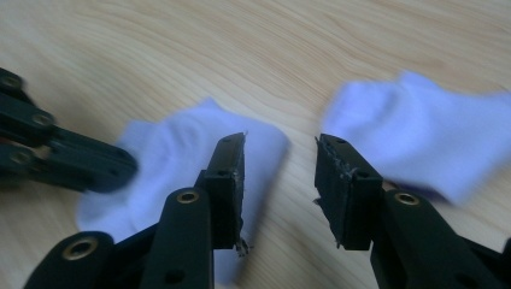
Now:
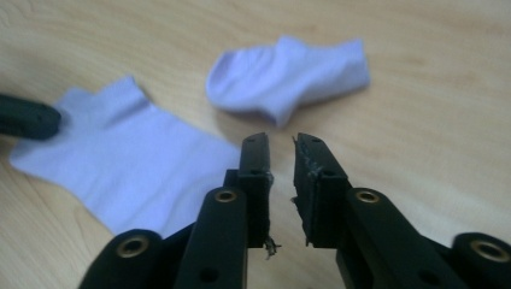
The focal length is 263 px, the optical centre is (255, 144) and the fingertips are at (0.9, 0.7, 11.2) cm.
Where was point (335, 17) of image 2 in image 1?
[468, 54]
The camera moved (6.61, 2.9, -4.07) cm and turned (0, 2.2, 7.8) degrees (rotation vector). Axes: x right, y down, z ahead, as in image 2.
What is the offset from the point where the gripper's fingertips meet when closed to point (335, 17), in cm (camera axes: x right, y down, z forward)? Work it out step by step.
In image 1: (468, 54)
Lens distortion: small
Without the rotation = (468, 54) rotated by (0, -2.2, -7.8) degrees = (438, 30)
Parallax in x = 438 - 335 = 103 px
Pixels from centre = 438 - 255 = 183 px
Depth = (focal length * move right - pixels from centre * move ahead) / parallax = (263 * 6.61 - 183 * (-4.07)) / 103 = (1738.43 - (-744.81)) / 103 = 2483.24 / 103 = 24.1 cm
Right of the camera = (x - centre x) * depth / focal length = (335 - 255) * 24.1 / 263 = 7.3 cm
Down from the camera = (y - centre y) * depth / focal length = (17 - 144) * 24.1 / 263 = -11.6 cm
Offset = (right, down, depth) - fingertips = (7.3, -11.6, 24.1) - (0.9, 0.7, 11.2) = (6.4, -12.3, 12.9) cm
Between the fingers? no
